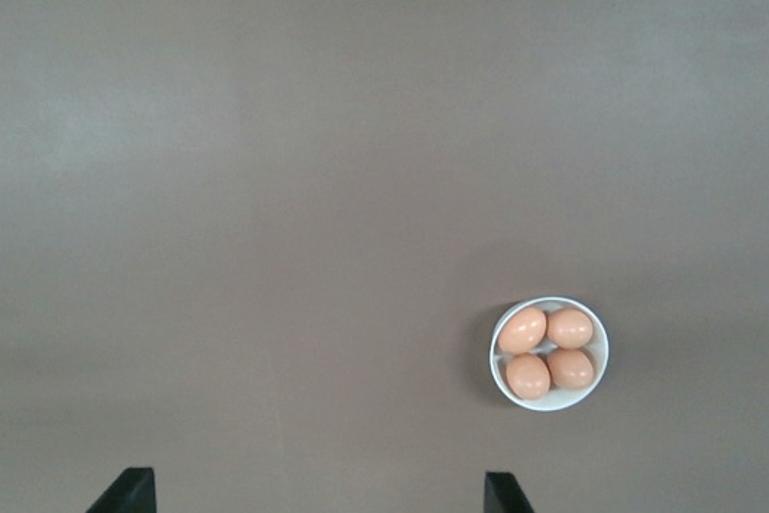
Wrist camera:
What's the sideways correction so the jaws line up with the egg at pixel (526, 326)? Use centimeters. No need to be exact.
Right by 18 cm
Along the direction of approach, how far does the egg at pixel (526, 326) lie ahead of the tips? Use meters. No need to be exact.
Approx. 0.39 m
